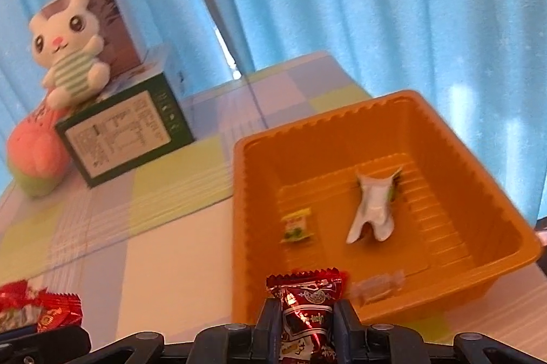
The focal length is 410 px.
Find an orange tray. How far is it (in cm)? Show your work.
Position in the image: (459, 235)
Endpoints: (233, 253), (494, 180)
Size in pixels = √((494 − 233)² + (253 − 180)²) = 271 px
Actual size ≈ 21.4 cm
Depth = focal length × actual size / size in pixels = 410 × 21.4 / 271 = 32.4 cm
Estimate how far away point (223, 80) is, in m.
0.83
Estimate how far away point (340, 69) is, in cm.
69.7
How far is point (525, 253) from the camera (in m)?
0.24
